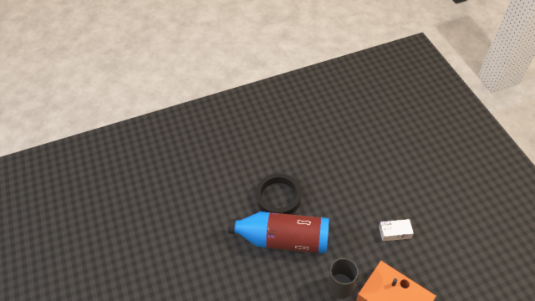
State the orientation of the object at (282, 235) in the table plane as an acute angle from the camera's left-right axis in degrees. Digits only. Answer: 7
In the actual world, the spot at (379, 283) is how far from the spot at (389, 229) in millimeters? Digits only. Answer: 119
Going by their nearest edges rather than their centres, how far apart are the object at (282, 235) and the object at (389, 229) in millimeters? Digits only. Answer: 106
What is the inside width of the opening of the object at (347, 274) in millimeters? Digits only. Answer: 46
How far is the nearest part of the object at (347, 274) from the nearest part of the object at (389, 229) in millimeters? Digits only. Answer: 107
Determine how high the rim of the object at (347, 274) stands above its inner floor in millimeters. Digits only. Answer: 70
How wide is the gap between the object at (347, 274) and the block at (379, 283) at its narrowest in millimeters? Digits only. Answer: 13
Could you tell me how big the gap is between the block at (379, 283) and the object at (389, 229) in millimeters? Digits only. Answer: 57
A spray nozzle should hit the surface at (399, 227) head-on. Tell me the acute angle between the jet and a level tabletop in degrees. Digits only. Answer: 90
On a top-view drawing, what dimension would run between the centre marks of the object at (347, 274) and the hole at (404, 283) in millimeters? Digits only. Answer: 115
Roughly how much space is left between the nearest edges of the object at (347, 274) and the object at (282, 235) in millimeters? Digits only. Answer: 37
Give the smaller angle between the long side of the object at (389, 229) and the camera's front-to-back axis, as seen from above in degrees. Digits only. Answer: 88
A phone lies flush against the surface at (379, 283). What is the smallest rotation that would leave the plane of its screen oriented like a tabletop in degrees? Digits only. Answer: 0
